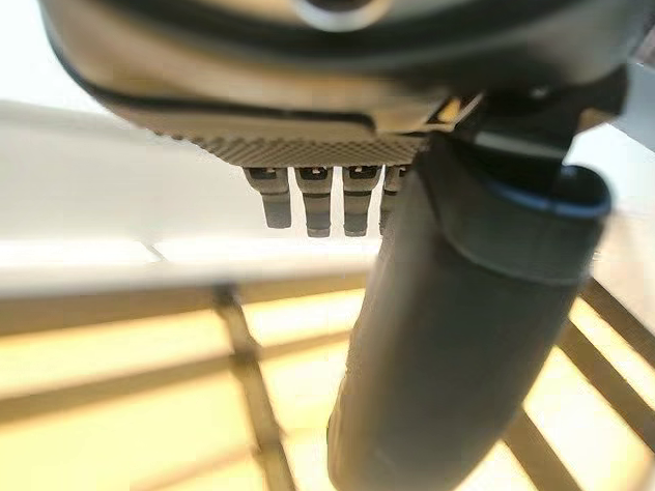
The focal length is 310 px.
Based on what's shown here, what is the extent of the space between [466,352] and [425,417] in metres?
0.018

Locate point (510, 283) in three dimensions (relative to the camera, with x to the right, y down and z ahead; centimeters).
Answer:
(2.8, 0.6, 4.7)

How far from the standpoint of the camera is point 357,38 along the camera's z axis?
39mm

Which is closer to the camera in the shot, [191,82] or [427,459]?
[191,82]

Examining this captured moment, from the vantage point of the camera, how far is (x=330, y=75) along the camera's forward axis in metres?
0.042

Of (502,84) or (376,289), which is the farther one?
(376,289)

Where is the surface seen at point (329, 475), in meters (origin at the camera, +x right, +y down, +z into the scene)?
(0.000, 0.062, 0.084)

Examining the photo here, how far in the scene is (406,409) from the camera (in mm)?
61

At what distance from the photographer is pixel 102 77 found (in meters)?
0.045

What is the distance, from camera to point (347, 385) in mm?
71

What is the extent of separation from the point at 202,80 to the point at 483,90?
0.037m

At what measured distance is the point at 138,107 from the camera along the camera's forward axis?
49mm

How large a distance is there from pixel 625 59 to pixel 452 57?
0.86 inches

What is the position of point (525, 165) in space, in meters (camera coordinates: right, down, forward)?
(0.028, -0.011, 0.044)

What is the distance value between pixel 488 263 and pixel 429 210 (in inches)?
0.47

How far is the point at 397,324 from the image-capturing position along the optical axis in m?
0.056

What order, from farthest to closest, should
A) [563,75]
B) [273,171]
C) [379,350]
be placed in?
[273,171] → [379,350] → [563,75]

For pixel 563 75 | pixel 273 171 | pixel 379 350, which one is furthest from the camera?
pixel 273 171

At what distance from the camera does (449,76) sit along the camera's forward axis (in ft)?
0.133

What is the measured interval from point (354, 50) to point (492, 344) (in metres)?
0.048

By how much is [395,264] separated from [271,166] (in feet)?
0.133

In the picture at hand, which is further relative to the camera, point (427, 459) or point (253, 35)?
point (427, 459)

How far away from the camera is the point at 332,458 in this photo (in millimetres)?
81
